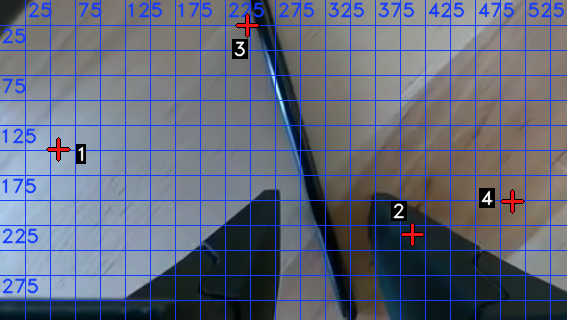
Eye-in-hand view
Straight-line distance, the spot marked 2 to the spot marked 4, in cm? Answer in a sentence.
They're about 3.4cm apart.

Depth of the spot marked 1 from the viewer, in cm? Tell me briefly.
Approximately 11.1cm.

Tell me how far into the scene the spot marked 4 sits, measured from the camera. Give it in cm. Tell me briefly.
Maybe 9.7cm.

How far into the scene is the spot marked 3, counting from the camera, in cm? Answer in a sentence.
That's 10.2cm.

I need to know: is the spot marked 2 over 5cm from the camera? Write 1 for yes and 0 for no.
1

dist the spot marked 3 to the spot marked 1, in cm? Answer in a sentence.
That's roughly 5.8cm.

